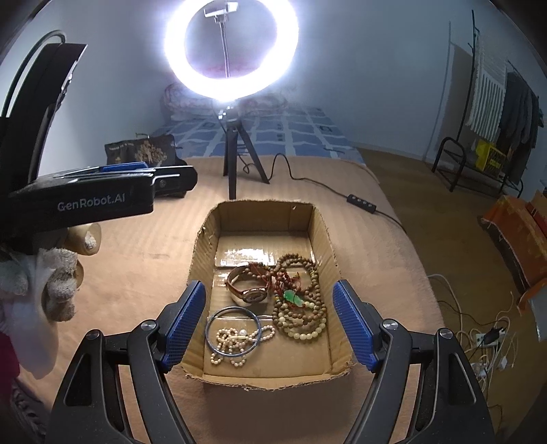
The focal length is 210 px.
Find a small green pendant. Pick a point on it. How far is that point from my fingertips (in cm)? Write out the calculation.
Where the fingertips would meet: at (270, 285), depth ≈ 12.9 cm
Small green pendant: at (289, 295), depth ≈ 26.8 cm
Forward = object depth - fingertip depth = 26.8 - 12.9 = 13.9 cm
Right of the fingertips ≈ 2.6 cm
Down from the fingertips ≈ 5.3 cm
Straight-line distance = sqrt(forward^2 + right^2 + down^2) = sqrt(13.9^2 + 2.6^2 + 5.3^2) = 15.1 cm
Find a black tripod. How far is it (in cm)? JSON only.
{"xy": [232, 121], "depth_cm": 37.9}
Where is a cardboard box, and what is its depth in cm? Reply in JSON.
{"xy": [240, 232], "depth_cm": 36.2}
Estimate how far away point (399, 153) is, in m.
1.596
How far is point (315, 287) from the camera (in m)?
0.274
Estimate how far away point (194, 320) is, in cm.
9.4
